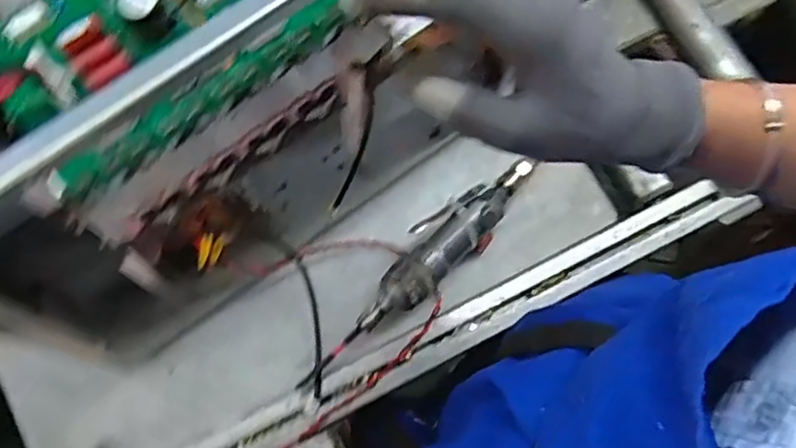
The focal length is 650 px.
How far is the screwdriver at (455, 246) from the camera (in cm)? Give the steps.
Edge pixels: (356, 324), (533, 163)
True size across the line of sight ≈ 22.7 cm
Apparent size = √((533 − 356)² + (324 − 163)²) = 239 px
Depth = focal length × true size / apparent size = 650 × 22.7 / 239 = 61.7 cm
